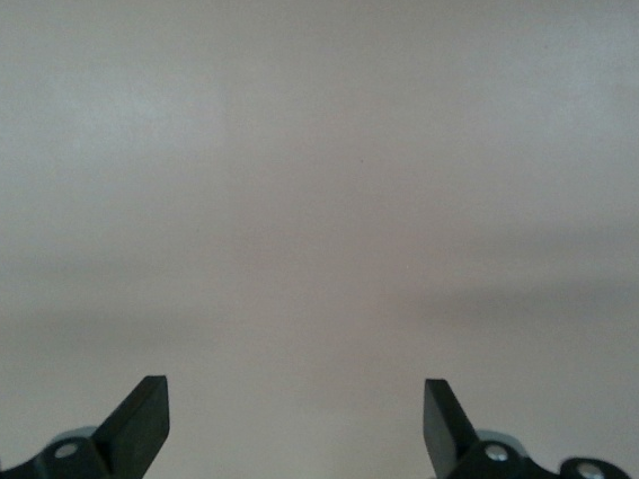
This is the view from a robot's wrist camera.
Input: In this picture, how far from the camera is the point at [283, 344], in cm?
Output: 56.7 cm
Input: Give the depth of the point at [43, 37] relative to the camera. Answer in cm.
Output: 51.1 cm
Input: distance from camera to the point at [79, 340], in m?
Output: 0.585 m
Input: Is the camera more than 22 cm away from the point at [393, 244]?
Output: Yes
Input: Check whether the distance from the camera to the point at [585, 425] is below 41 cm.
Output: No
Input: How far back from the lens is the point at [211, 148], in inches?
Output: 20.6 in
